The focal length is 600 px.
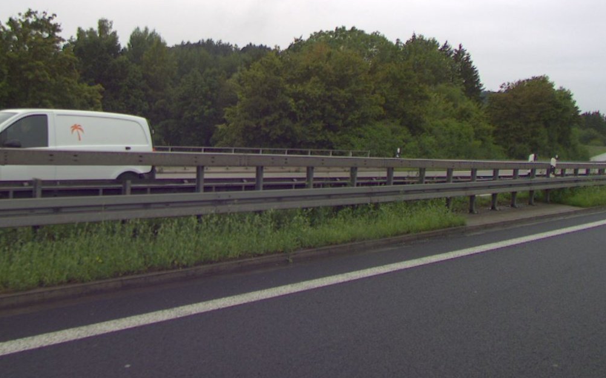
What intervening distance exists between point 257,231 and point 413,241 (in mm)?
3575

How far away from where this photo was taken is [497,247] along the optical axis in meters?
10.8

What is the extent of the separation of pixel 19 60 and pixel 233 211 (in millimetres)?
21882

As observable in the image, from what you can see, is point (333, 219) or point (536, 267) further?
point (333, 219)

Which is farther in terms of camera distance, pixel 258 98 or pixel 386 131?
pixel 386 131

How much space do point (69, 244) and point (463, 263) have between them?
548cm

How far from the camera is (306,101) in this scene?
43386 mm

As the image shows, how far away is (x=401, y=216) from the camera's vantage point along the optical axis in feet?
39.5

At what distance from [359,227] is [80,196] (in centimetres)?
537

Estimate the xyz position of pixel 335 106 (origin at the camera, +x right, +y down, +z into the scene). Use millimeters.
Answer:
(2328, -5966, 45921)

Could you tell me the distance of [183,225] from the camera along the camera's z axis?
8.24 m

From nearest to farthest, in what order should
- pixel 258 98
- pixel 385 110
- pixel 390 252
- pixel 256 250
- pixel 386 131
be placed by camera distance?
pixel 256 250 → pixel 390 252 → pixel 258 98 → pixel 386 131 → pixel 385 110

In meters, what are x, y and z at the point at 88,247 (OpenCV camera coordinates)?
(-2.57, 0.69, 6.96)

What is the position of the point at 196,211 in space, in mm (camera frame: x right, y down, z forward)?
(-1498, 310, 8372)

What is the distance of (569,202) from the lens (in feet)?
66.2

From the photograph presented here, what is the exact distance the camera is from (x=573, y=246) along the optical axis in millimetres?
11269

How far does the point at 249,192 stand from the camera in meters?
9.21

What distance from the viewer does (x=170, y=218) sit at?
812cm

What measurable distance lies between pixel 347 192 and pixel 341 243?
1397 millimetres

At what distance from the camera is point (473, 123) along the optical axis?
57508mm

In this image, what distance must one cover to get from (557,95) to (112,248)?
241ft

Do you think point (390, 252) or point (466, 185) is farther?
point (466, 185)

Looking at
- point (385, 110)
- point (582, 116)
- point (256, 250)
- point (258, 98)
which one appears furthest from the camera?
point (582, 116)
